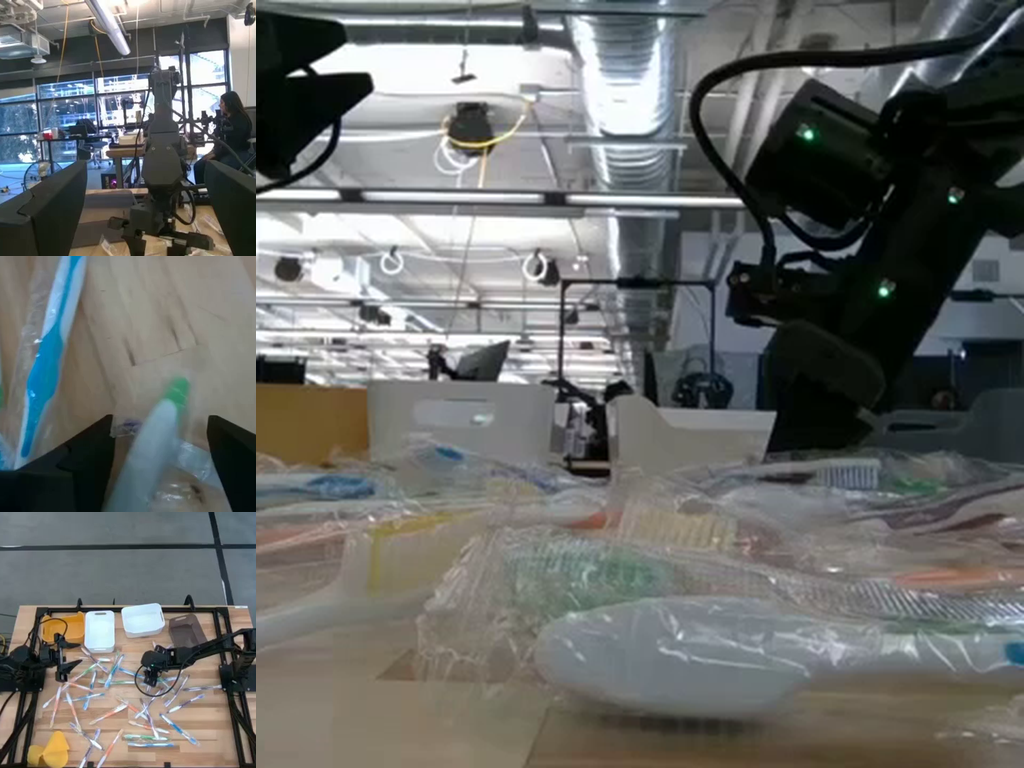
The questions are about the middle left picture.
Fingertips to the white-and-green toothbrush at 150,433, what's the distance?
7 mm from the fingertips.
